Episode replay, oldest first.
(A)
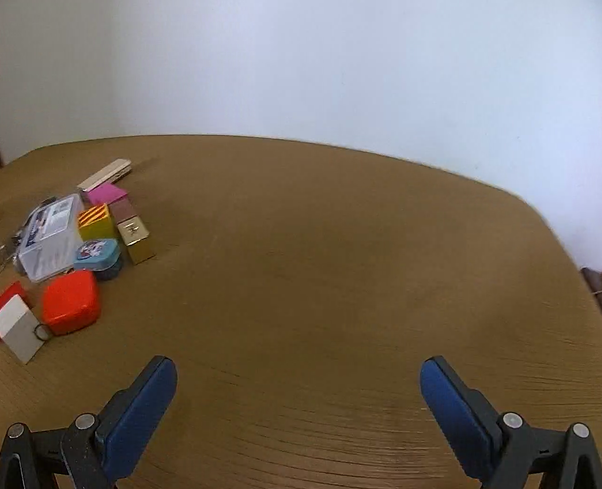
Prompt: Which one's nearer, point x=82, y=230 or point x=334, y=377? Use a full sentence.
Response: Between point x=82, y=230 and point x=334, y=377, the one closer to the camera is point x=334, y=377.

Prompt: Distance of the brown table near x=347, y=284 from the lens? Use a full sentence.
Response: Along the camera's viewing axis, the brown table near x=347, y=284 is 22.6 cm out.

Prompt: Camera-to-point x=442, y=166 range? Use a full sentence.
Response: The distance from the camera to point x=442, y=166 is 47.1 cm.

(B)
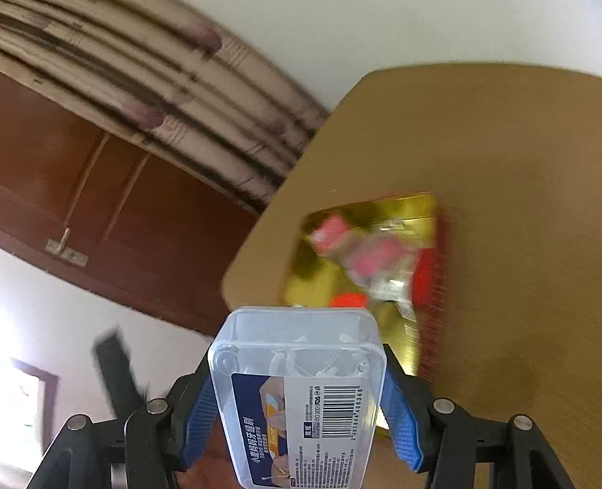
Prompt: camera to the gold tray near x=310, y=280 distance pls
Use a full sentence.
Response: From the viewpoint of this photo, the gold tray near x=310, y=280 is 37.1 cm away.

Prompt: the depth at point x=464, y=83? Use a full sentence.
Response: The picture puts point x=464, y=83 at a depth of 36.3 cm.

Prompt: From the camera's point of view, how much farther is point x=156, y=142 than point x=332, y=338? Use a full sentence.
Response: The difference in camera distance, point x=156, y=142 minus point x=332, y=338, is 68.0 cm.

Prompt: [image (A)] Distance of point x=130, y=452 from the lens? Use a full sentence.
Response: Point x=130, y=452 is at a depth of 5.8 cm.

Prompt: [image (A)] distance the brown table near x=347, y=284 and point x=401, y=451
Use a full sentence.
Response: From the brown table near x=347, y=284 to point x=401, y=451 it is 13.2 cm.

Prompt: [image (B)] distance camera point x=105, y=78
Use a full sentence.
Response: The camera sees point x=105, y=78 at a depth of 60.7 cm.

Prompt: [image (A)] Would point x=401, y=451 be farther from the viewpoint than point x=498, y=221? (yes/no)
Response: no

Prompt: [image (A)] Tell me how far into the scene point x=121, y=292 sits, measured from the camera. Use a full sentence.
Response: The camera is separated from point x=121, y=292 by 19.5 cm.

